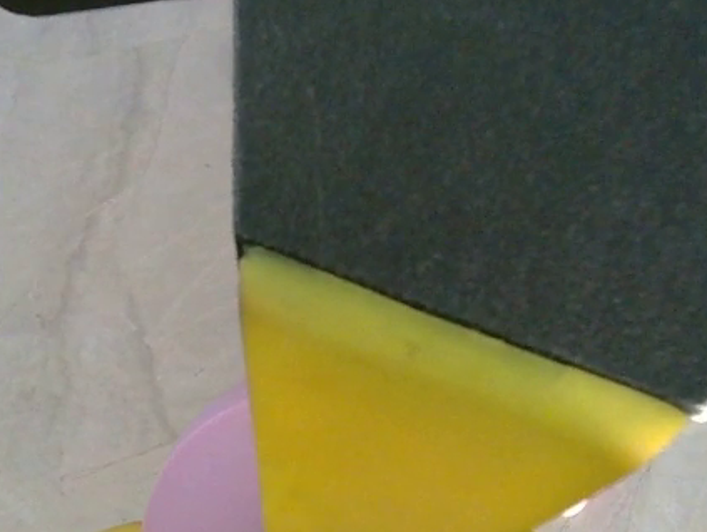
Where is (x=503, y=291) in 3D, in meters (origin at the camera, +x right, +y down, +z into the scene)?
(0.010, 0.002, 0.045)

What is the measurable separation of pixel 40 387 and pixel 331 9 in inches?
9.20

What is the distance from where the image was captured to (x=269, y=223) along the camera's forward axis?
0.155ft

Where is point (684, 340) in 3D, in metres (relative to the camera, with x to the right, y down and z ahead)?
(0.021, 0.005, 0.044)

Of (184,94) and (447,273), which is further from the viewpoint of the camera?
(184,94)

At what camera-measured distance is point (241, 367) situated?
23.9cm

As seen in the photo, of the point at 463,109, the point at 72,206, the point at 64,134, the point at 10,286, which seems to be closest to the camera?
the point at 463,109

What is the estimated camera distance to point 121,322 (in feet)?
0.816

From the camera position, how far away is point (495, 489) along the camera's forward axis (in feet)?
0.174

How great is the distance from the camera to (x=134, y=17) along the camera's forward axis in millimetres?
338

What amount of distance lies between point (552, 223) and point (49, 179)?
11.25 inches

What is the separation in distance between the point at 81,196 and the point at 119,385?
0.092m

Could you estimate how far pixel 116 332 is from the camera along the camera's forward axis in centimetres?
24.6

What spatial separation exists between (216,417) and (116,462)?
0.172 meters

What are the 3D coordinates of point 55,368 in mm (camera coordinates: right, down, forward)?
(-113, 39, 238)

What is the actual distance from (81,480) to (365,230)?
0.211 m

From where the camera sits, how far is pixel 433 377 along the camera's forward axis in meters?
0.047

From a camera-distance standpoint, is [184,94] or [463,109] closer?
[463,109]

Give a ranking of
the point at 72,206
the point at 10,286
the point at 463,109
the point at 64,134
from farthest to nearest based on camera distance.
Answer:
1. the point at 64,134
2. the point at 72,206
3. the point at 10,286
4. the point at 463,109

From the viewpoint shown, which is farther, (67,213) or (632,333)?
(67,213)

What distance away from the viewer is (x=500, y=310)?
0.045 metres

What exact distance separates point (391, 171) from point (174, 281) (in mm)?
227

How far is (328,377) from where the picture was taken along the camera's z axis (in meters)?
0.050
